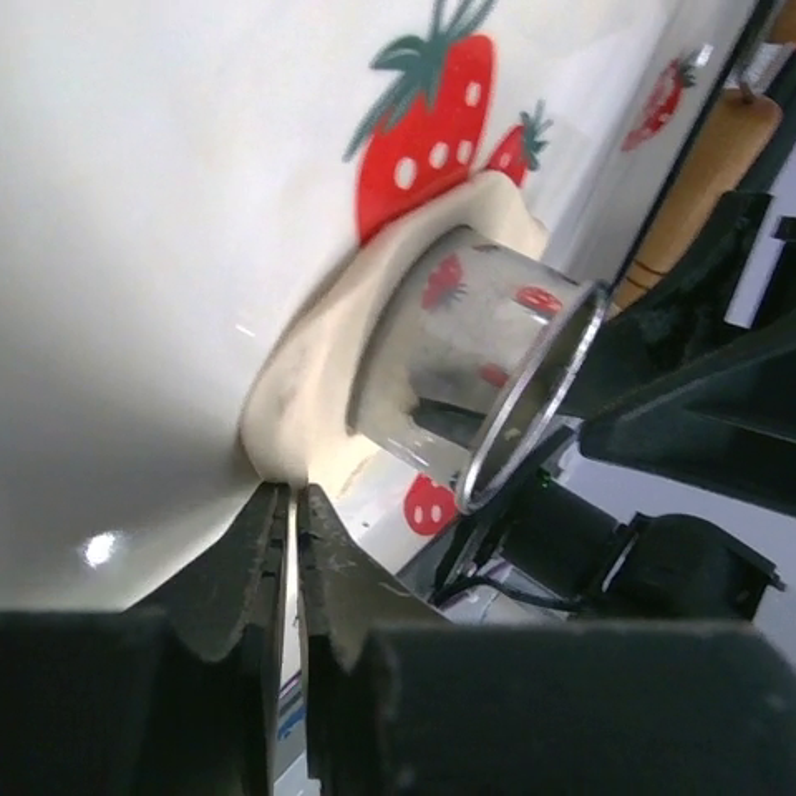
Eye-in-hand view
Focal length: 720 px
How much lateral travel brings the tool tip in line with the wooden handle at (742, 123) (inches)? Right by 7.9 inches
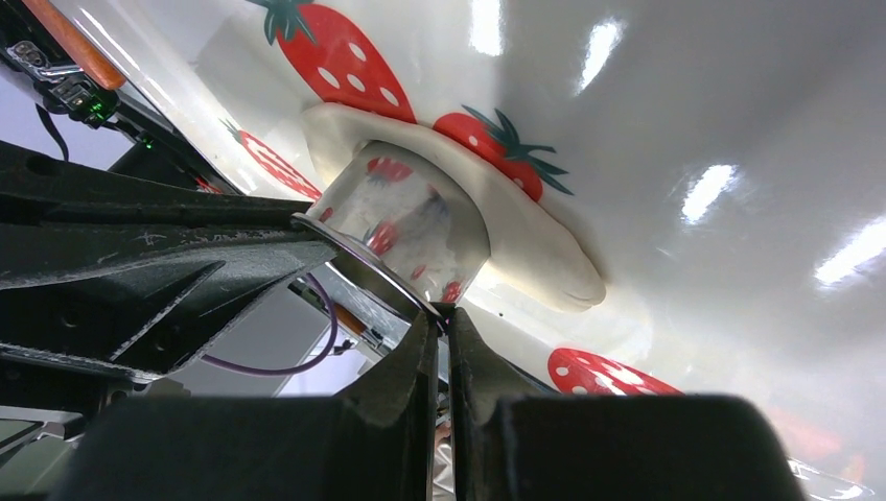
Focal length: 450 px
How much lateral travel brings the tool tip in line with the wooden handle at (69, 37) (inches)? Left by 7.1 inches
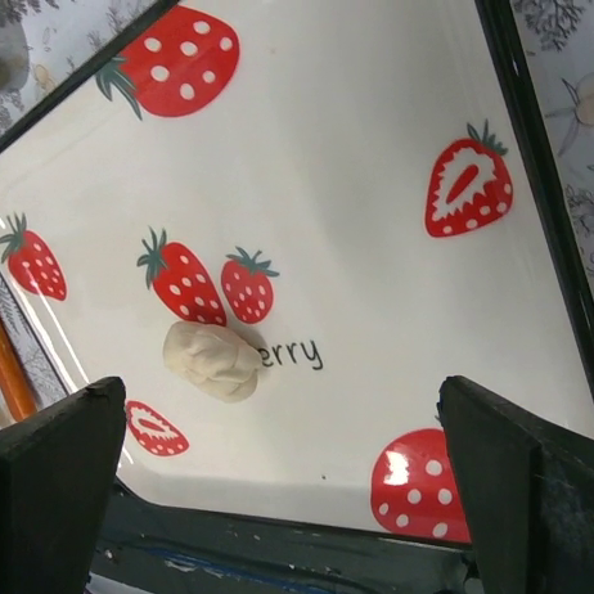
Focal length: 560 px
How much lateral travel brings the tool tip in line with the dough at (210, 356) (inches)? Left by 1.5 inches
